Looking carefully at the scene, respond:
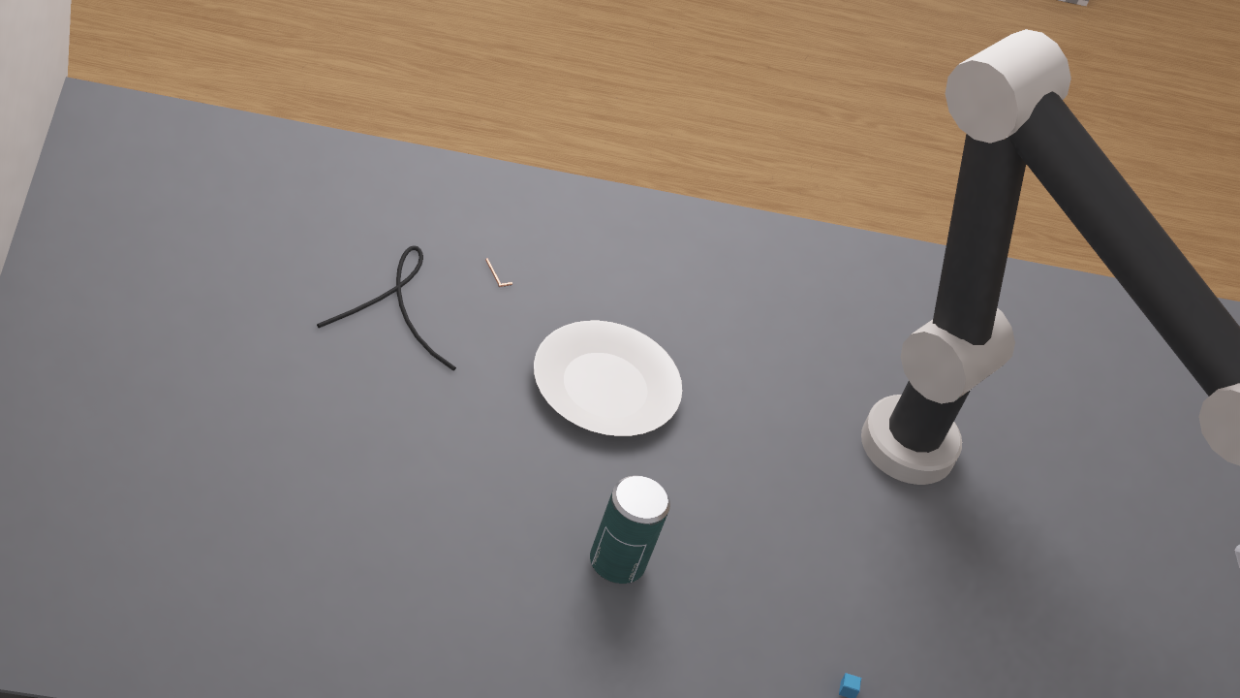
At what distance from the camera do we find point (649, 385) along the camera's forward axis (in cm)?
255.1

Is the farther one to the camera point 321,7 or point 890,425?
point 321,7

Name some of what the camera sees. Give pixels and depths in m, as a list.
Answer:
- cube (850, 685): 2.297 m
- plate (607, 378): 2.544 m

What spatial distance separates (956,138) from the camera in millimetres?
4355

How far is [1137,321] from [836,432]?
0.539 meters

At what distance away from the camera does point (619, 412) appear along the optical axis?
251.1 cm

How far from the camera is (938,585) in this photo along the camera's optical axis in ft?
8.035

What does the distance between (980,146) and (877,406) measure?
440mm

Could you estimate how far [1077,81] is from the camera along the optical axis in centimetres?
458.9

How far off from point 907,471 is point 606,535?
0.437m

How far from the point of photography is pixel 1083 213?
2.221m

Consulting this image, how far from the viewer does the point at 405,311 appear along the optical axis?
2539 mm

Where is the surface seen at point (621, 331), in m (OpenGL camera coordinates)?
(0.002, 0.022, -2.586)

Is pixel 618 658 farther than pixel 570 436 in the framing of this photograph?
No

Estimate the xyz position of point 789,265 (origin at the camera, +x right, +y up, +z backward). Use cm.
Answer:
(22.6, 11.2, -276.3)

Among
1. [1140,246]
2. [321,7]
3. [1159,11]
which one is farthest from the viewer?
[1159,11]

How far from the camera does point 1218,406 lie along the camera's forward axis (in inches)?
88.02

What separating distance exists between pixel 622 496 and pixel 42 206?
0.825 m
